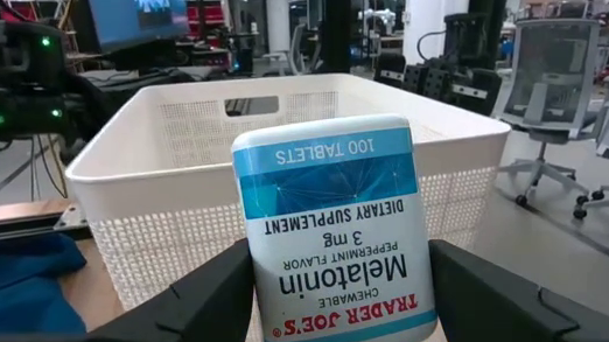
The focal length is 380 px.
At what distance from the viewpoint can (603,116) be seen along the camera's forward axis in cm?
218.2

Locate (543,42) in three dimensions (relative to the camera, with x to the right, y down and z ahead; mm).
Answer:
(1422, -764, 2247)

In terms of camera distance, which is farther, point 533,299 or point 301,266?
point 301,266

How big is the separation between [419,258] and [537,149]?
327.9cm

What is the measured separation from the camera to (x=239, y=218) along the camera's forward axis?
0.759ft

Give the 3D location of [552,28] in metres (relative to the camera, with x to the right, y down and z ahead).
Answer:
(1.443, -0.828, 2.195)

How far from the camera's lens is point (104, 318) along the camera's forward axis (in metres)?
0.408

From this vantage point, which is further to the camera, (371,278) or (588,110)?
(588,110)

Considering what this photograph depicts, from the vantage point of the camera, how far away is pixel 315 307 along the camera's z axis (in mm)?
90

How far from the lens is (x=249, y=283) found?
9.2cm

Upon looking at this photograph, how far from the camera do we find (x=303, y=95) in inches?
21.57

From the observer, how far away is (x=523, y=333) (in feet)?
0.208

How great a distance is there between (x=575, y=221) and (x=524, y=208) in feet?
0.894

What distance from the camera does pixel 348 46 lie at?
1.880 ft

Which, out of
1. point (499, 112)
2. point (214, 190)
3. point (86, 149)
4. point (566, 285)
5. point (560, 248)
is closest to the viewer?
point (214, 190)

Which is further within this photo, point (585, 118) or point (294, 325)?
point (585, 118)

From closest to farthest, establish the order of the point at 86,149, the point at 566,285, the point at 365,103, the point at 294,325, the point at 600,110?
the point at 294,325 < the point at 86,149 < the point at 365,103 < the point at 566,285 < the point at 600,110

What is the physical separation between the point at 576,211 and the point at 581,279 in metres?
0.683

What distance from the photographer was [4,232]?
0.563 meters

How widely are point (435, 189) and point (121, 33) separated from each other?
89.2 centimetres

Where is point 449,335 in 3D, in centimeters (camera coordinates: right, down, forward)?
(3.6, 4.1, 9.1)

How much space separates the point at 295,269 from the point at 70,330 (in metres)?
0.371

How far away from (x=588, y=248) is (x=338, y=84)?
6.516 ft
